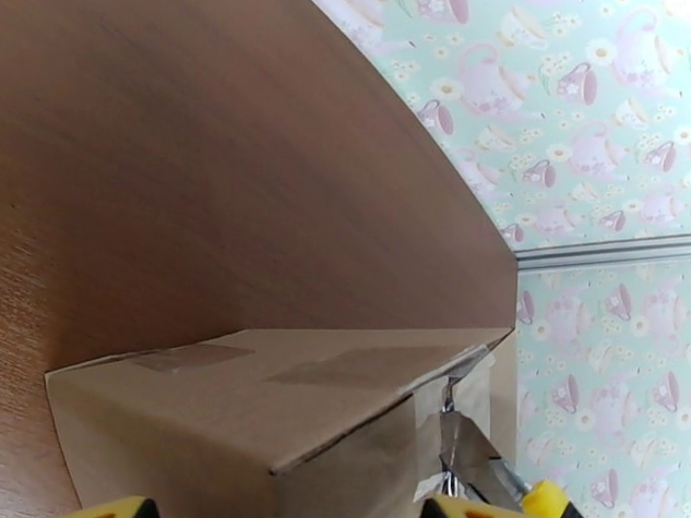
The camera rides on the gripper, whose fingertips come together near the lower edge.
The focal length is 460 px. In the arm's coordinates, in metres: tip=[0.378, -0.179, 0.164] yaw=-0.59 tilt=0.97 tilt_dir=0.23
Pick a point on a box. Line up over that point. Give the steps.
Box: at (284, 449)
Where the gripper would land: (304, 513)
Offset right in the image ≈ -0.008 m
Offset up in the image ≈ 0.016 m
Image right, in the arm's axes = (cos(yaw), sin(yaw)) = (cos(-0.59), sin(-0.59)) = (0.831, -0.556)
Image up, in the arm's axes = (-sin(yaw), cos(yaw)) = (0.556, 0.831)
Move = offset right × image right + offset up × image up = -0.008 × (0.831, -0.556) + 0.016 × (0.556, 0.831) = (0.002, 0.018) m
Target = tip + move = (0.378, -0.179) + (0.002, 0.018) = (0.380, -0.161) m
Distance to move = √(0.002² + 0.018²) = 0.018 m
Lined up to begin with (within 0.02 m)? 0.018 < 0.02, so yes
